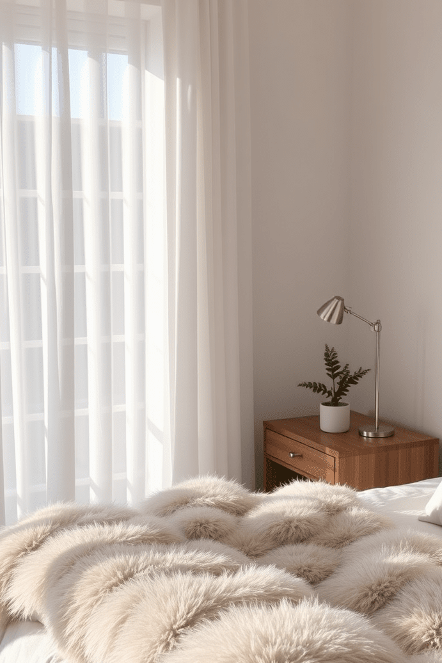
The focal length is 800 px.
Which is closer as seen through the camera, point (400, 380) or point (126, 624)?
point (126, 624)

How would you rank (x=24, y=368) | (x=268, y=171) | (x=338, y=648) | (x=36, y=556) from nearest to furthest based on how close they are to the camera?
(x=338, y=648)
(x=36, y=556)
(x=24, y=368)
(x=268, y=171)

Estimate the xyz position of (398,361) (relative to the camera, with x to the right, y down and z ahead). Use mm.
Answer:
(775, 130, 3449)

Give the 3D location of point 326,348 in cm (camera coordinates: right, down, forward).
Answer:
(45, 7, 339)

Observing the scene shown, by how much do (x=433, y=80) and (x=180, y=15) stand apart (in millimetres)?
1031

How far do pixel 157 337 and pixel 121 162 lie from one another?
2.33 feet

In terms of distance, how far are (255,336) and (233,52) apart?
47.3 inches

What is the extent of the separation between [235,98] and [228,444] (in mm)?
1432

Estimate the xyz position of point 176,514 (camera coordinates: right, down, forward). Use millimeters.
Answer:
(-113, 462, 2015)

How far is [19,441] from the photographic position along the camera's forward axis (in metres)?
2.99

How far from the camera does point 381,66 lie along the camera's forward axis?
11.4 feet

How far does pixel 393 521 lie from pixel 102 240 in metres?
1.60

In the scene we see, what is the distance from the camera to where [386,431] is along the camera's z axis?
320 cm

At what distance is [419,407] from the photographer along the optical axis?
3.33 metres

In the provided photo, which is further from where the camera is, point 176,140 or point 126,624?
point 176,140

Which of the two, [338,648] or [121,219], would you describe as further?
[121,219]

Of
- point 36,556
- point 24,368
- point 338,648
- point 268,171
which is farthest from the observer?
point 268,171

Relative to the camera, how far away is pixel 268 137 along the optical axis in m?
3.53

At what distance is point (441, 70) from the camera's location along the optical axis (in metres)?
3.12

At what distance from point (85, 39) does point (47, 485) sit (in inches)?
66.1

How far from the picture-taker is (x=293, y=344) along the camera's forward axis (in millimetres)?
3671

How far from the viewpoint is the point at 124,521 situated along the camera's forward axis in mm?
1919

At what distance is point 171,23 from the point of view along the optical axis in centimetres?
317
